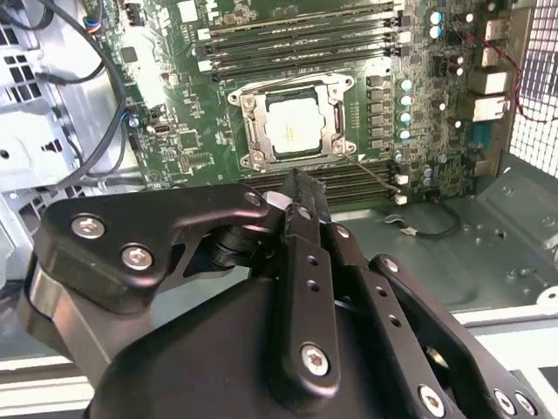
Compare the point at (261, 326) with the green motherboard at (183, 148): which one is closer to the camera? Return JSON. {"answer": "point at (261, 326)"}
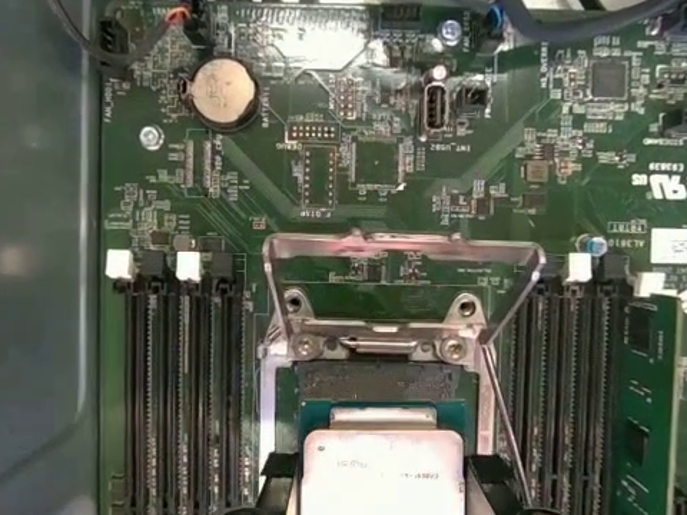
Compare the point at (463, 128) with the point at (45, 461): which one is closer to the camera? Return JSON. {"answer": "point at (45, 461)"}
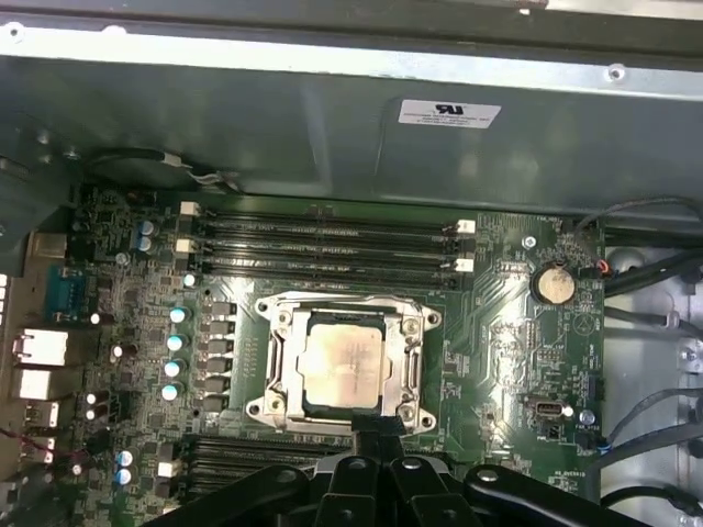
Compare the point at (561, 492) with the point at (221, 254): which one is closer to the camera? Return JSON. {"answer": "point at (561, 492)"}
